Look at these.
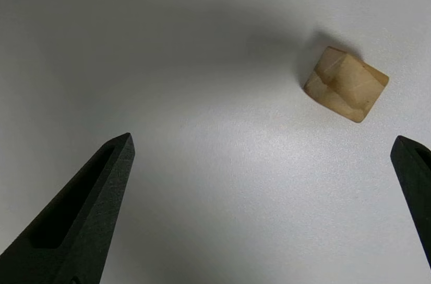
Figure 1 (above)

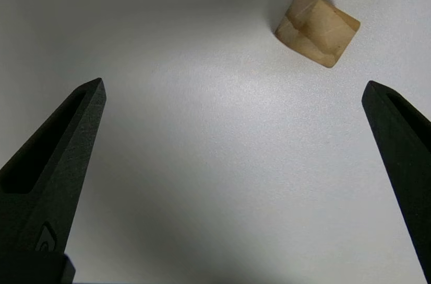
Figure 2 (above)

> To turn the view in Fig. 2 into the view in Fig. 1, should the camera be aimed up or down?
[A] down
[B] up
B
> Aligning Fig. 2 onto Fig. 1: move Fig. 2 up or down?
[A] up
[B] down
B
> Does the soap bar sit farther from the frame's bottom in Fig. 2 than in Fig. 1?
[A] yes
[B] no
A
